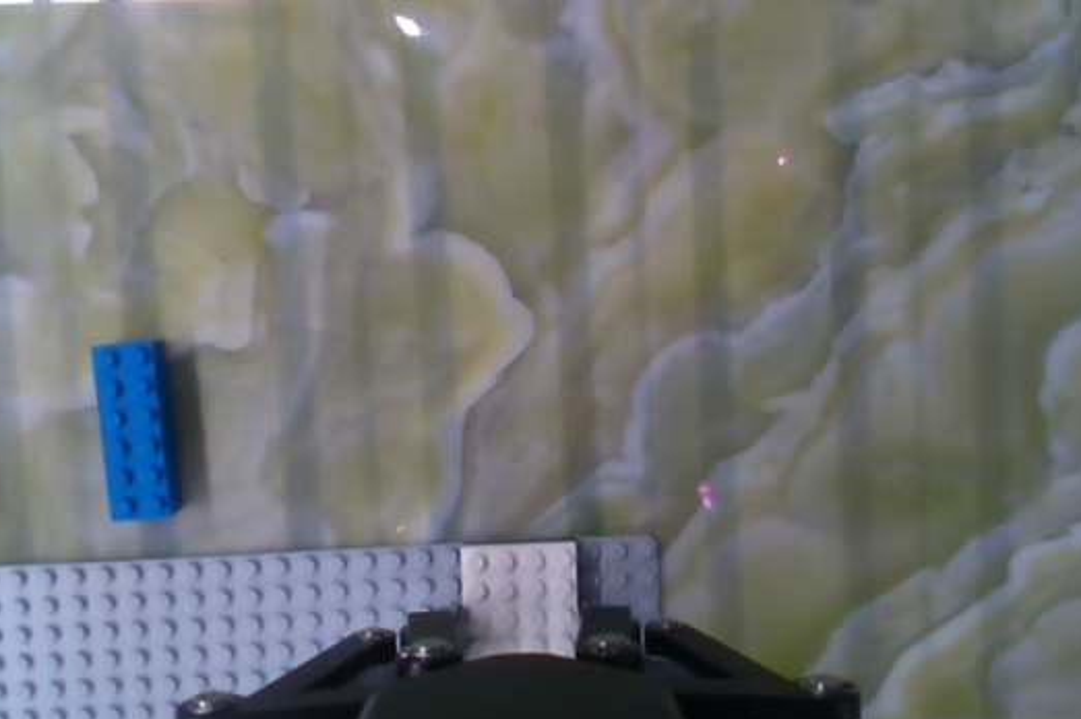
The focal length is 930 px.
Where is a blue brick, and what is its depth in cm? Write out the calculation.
Pixel: (137, 420)
Edge pixels: (128, 344), (147, 519)
Size in the image = √((147 − 128)² + (519 − 344)²) = 176 px
True size ≈ 4.7 cm
Depth = focal length × true size ÷ size in the image = 930 × 4.7 ÷ 176 = 24.8 cm
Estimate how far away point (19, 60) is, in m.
0.253
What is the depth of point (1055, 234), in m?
0.271
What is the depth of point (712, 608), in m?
0.272
